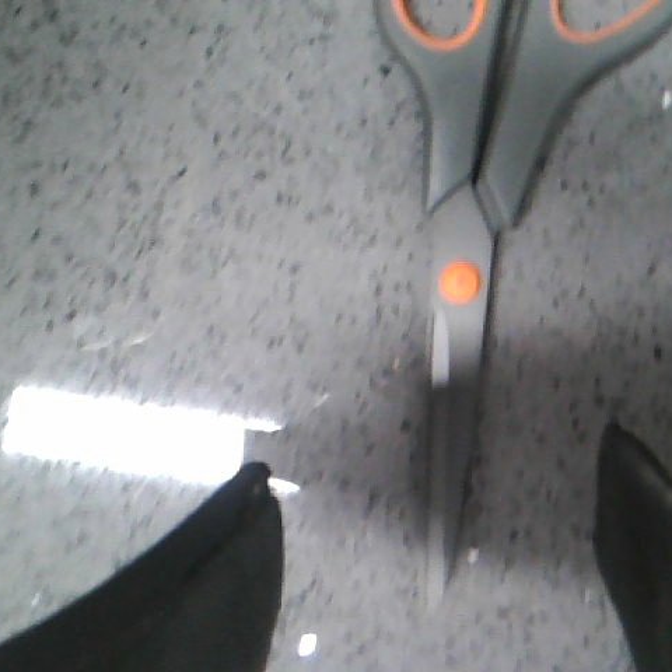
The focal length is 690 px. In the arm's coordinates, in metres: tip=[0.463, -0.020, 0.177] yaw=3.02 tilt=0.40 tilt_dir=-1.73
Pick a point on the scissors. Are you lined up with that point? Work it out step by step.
Scissors: pixel (497, 83)
Spot straight below the gripper: (442, 454)
Offset right in the image ≈ 0.016 m
Offset up in the image ≈ 0.094 m
Image right, in the arm's axes = (cos(yaw), sin(yaw)) = (cos(3.02), sin(3.02)) = (-0.993, 0.121)
Image up, in the arm's axes = (-sin(yaw), cos(yaw)) = (-0.121, -0.993)
Move = offset right × image right + offset up × image up = 0.016 × (-0.993, 0.121) + 0.094 × (-0.121, -0.993) = (-0.027, -0.091) m
Goal = tip + move = (0.463, -0.020) + (-0.027, -0.091) = (0.436, -0.111) m
Distance to move = √((-0.027)² + (-0.091)²) = 0.095 m
Lined up (within 0.02 m)? 0.095 ≥ 0.02, so no
